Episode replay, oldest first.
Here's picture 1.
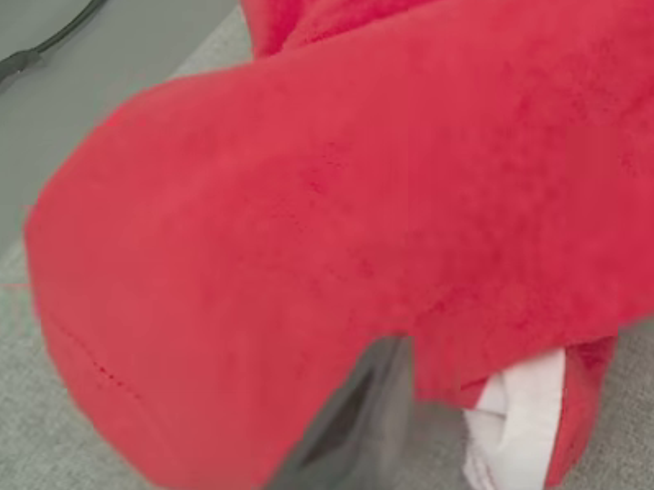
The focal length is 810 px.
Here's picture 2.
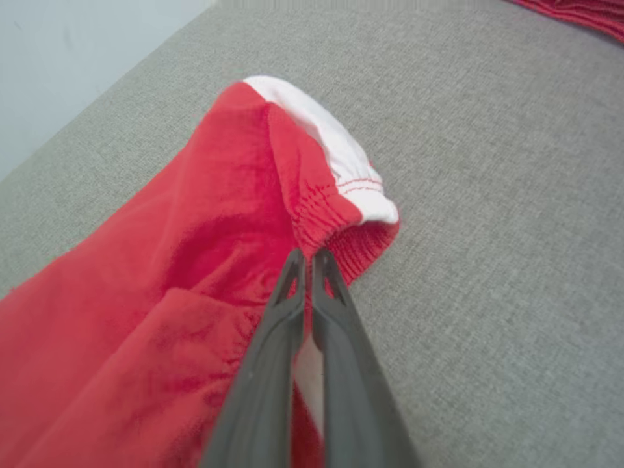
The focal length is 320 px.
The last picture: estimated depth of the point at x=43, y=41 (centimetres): 30.8
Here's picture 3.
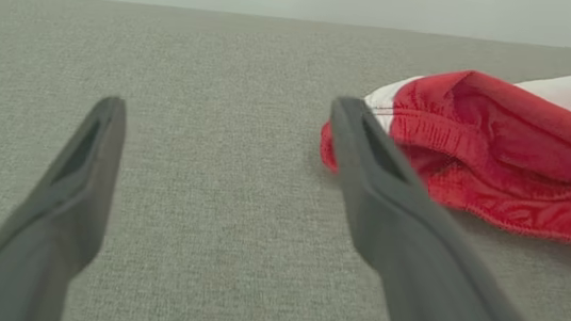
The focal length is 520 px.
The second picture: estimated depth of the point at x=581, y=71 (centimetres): 15.8
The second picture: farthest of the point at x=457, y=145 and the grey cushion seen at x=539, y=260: point at x=457, y=145
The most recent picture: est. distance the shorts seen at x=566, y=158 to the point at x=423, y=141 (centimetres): 7.1
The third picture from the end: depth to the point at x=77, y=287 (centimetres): 17.4
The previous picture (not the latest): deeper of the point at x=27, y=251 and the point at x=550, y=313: point at x=27, y=251
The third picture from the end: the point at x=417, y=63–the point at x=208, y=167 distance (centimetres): 4.4
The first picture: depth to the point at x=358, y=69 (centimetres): 16.1
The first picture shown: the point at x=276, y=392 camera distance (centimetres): 15.1
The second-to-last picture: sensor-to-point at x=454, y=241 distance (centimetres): 12.8
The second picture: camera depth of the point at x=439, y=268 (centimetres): 12.4
